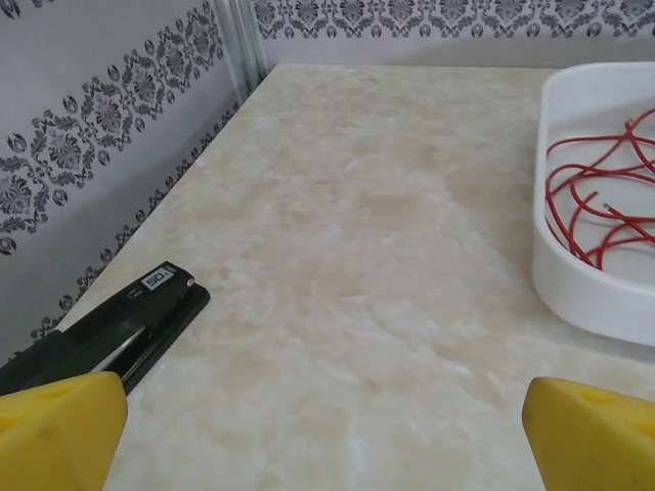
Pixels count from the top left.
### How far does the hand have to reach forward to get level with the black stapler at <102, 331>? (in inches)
4.9 inches.

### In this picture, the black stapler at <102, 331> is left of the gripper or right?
Left.

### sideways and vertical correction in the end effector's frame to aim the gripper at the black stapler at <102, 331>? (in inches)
5.2 inches to the left, then 3.1 inches down.

